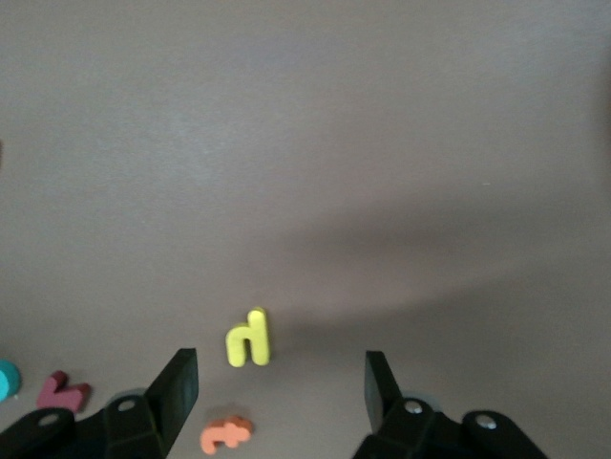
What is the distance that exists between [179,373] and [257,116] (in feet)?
0.461

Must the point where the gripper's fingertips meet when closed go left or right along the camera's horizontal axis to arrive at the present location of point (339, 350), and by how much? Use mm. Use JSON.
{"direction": "right", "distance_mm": 30}

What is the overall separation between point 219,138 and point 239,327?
4.35 inches

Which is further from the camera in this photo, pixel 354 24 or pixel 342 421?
pixel 342 421

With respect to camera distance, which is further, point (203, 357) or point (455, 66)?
point (203, 357)

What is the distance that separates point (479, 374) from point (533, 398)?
0.122 ft

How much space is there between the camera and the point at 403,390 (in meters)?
0.227

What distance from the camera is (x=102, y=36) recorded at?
8.13 inches

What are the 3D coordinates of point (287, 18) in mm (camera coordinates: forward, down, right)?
(203, -118, -11)

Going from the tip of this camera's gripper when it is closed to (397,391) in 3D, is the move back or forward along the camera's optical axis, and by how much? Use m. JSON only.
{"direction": "back", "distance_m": 0.043}

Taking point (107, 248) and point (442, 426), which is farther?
point (107, 248)

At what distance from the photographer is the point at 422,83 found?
0.206 m

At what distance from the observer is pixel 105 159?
0.214m

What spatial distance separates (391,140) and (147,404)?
0.566ft

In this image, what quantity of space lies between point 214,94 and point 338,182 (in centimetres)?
8.6

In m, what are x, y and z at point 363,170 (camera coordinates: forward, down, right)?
(0.212, -0.035, 0.032)

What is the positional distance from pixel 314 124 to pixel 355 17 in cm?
6.2

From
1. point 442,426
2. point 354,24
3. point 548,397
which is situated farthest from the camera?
point 548,397

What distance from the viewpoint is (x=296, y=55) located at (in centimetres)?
20.5

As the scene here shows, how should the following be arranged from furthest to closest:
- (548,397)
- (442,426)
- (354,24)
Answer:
(548,397) → (354,24) → (442,426)

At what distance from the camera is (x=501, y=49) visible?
7.97 inches

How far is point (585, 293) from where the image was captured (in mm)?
217

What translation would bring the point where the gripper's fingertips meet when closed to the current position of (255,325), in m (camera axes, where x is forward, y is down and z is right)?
(0.052, -0.005, -0.020)

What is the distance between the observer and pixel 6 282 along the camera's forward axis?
0.224 metres

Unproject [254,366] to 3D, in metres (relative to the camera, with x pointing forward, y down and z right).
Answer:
(0.227, 0.084, -0.033)

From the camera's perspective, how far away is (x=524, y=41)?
0.662 ft

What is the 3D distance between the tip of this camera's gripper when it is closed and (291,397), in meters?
0.078
